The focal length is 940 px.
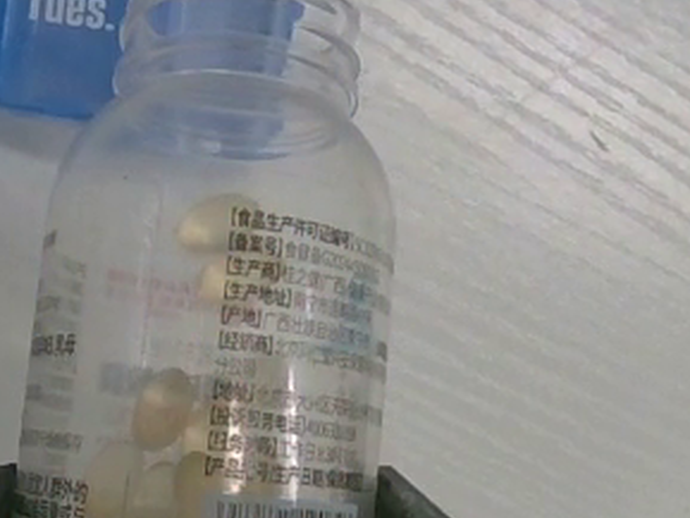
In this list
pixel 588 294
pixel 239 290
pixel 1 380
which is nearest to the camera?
pixel 239 290

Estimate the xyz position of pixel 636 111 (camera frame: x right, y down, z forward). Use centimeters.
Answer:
(6.1, -3.0, 21.4)

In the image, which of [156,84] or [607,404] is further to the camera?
[607,404]

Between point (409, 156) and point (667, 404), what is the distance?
80 mm

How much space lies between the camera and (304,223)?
118mm

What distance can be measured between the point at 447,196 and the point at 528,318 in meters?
0.032

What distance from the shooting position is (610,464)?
21.5 cm

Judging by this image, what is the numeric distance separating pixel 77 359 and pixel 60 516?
0.77 inches

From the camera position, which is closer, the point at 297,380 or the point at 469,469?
the point at 297,380

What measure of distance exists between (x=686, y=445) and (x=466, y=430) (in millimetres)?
50

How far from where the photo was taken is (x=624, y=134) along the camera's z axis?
214mm

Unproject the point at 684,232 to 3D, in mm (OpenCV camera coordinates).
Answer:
(72, -5, 217)

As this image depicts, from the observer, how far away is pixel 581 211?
0.697 ft

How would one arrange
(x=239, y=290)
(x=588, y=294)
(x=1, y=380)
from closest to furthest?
1. (x=239, y=290)
2. (x=1, y=380)
3. (x=588, y=294)

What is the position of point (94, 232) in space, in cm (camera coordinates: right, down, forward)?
(-3.2, -0.3, 11.8)

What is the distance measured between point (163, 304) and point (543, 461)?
0.126m

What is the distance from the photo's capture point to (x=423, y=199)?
207mm

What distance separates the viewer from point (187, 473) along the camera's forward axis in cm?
10.7

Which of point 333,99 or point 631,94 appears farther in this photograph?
point 631,94

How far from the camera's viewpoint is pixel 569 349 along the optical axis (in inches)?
8.39

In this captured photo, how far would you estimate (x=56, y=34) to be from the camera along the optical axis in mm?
172

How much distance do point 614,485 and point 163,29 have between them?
147 mm

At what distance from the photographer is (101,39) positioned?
17.4cm
